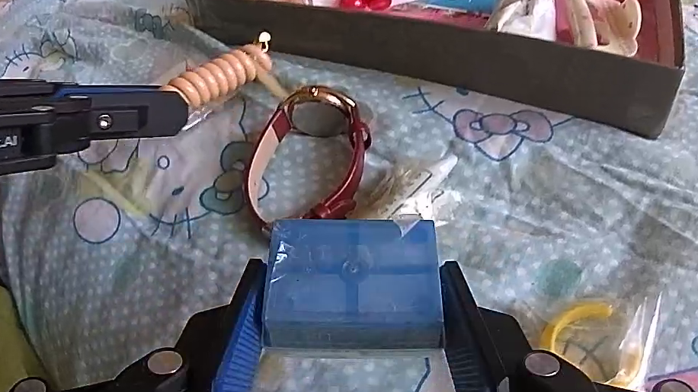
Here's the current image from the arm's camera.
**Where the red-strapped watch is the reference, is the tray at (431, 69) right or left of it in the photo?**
Right.

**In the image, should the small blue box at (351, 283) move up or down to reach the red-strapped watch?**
Up.

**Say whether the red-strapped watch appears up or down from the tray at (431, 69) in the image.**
Down.

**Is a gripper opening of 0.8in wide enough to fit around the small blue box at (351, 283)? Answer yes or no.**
No.

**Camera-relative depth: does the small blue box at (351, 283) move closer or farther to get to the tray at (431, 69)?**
Farther.

